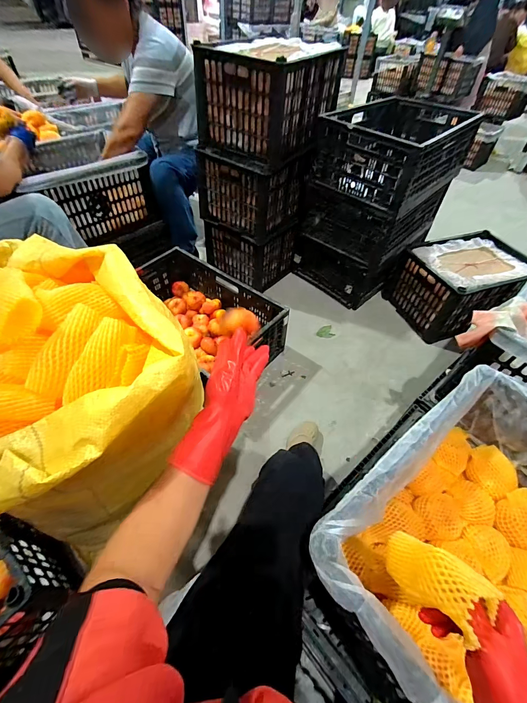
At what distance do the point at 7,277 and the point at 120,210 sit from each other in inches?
46.81

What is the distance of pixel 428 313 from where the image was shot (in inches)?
52.94

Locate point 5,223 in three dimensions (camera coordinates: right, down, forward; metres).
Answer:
(-0.884, -0.440, 1.069)

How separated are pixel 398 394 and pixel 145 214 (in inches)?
54.91

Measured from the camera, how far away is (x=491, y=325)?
2.322 ft

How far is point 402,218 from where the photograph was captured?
1192 millimetres

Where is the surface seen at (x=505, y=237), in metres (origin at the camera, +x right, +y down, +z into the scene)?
(1.588, -0.750, 2.048)

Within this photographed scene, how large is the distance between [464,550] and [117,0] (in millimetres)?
2672

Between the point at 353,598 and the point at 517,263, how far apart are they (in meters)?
1.530

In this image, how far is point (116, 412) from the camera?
320mm

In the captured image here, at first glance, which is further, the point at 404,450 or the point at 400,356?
the point at 400,356

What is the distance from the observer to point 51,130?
1.606 m

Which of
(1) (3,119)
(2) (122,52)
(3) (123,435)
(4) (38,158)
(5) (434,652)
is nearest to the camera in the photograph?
(3) (123,435)

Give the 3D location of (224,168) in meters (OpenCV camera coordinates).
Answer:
(-0.156, -0.724, 1.237)

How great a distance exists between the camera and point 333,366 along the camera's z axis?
1259 mm

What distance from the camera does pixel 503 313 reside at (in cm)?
69.7

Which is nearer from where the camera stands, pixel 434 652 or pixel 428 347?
pixel 434 652

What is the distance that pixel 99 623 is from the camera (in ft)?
0.779

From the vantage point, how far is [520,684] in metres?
0.302

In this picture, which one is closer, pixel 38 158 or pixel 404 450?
pixel 404 450

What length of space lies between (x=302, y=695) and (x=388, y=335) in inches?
48.24

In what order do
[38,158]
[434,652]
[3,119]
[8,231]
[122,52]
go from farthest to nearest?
[122,52], [38,158], [3,119], [8,231], [434,652]

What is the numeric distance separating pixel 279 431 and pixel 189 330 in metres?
0.524
